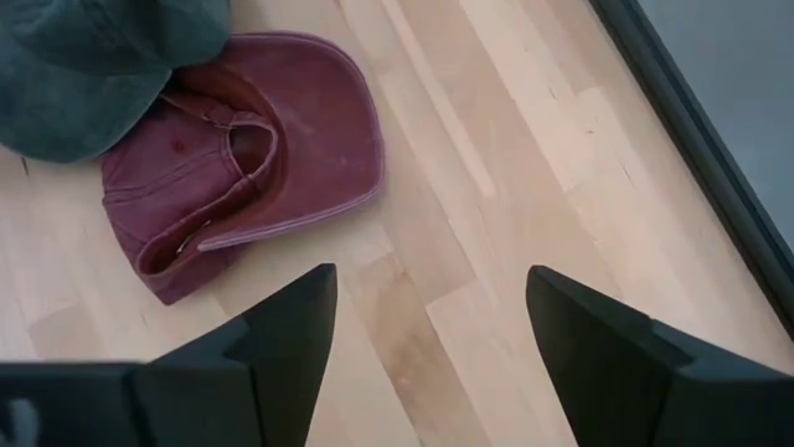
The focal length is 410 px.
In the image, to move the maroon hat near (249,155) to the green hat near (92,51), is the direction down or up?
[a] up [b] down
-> a
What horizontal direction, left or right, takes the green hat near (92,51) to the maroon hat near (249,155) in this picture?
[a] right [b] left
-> a
